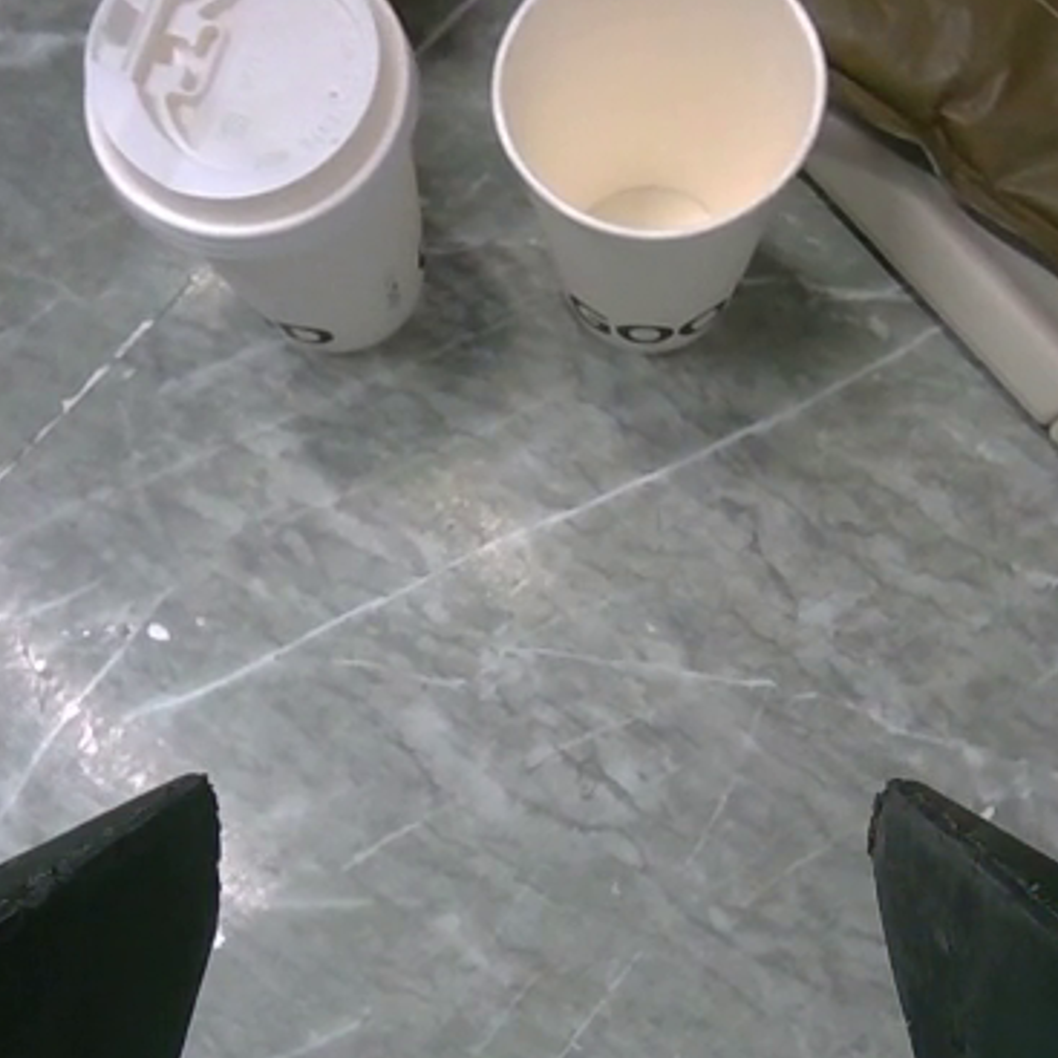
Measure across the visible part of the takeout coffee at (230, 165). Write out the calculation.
True size ~ 8.3 cm
Opposite edges: (99, 165), (413, 165)
Size in pixels = 413 - 99 = 314 px
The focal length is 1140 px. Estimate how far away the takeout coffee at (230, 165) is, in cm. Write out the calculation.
Depth = focal length * true size / size in pixels = 1140 * 8.3 / 314 = 30.1 cm
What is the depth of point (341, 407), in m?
0.407
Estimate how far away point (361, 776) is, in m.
0.389
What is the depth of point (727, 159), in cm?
36.8
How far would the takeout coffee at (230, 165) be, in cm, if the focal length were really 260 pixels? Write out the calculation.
Depth = focal length * true size / size in pixels = 260 * 8.3 / 314 = 6.9 cm
